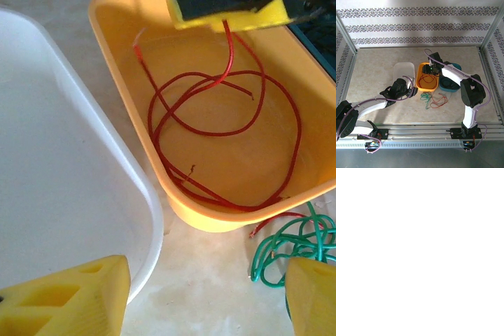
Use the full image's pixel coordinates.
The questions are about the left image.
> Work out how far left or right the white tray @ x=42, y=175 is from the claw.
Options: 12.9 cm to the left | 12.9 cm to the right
12.9 cm to the left
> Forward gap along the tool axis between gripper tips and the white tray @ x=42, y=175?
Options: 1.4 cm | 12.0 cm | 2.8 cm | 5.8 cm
12.0 cm
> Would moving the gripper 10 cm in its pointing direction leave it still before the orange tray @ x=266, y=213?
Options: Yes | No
No
